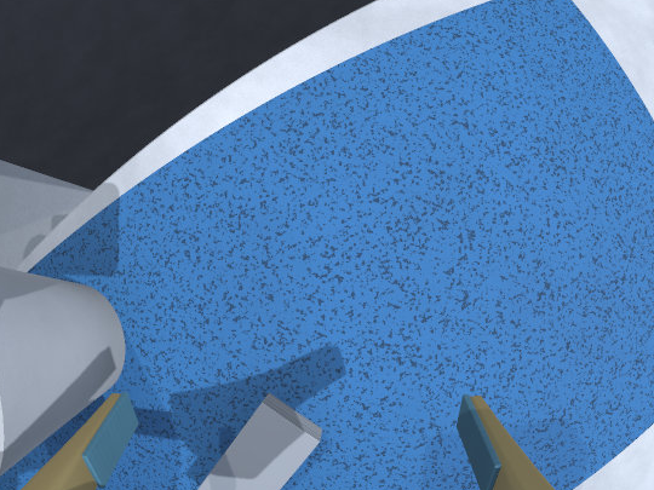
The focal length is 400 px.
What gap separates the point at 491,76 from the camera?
178 millimetres

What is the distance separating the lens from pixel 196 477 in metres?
0.173

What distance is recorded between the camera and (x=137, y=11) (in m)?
0.445

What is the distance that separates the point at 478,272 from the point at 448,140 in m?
0.063

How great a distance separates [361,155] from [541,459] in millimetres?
179

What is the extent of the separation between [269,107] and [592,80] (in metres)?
0.178

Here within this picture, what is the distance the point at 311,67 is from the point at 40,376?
0.585 feet

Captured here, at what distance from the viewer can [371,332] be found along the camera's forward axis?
0.173m

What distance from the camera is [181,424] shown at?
0.176 m

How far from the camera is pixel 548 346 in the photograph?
0.167 m

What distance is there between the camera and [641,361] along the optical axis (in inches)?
6.36

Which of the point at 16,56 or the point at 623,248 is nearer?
the point at 623,248

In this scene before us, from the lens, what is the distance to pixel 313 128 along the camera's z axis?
0.181 metres

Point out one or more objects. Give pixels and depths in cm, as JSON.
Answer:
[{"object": "block", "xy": [260, 460], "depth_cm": 15.7}, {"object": "cup", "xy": [29, 362], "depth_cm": 10.1}]

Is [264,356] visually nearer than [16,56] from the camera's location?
Yes

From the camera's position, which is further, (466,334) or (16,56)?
(16,56)

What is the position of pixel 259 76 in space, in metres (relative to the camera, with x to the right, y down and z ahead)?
(-0.034, -0.084, 0.185)

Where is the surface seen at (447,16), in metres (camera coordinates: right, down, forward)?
(0.063, -0.123, 0.181)
